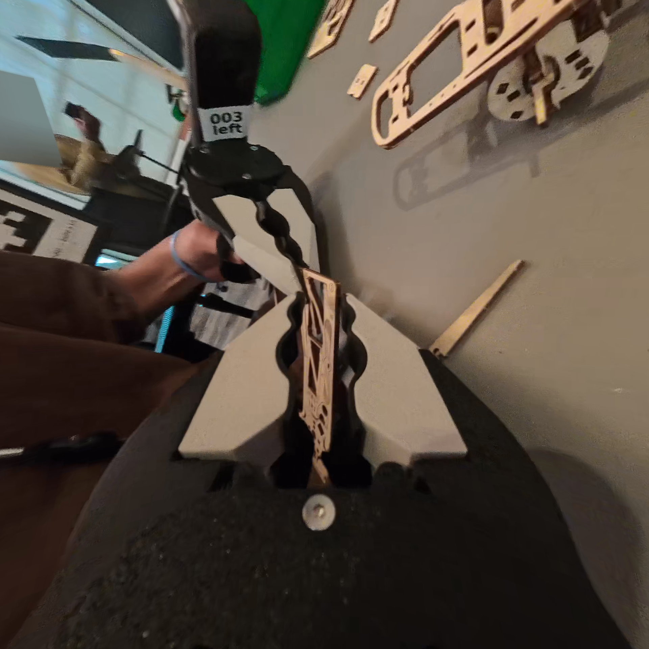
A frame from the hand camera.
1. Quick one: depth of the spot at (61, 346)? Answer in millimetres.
250 millimetres
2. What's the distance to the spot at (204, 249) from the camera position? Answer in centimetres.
25.0 centimetres
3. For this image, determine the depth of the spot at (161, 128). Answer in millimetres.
4030 millimetres
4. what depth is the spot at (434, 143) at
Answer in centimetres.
16.1 centimetres
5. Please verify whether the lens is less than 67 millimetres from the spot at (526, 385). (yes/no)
no
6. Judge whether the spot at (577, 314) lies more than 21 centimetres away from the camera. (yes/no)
no
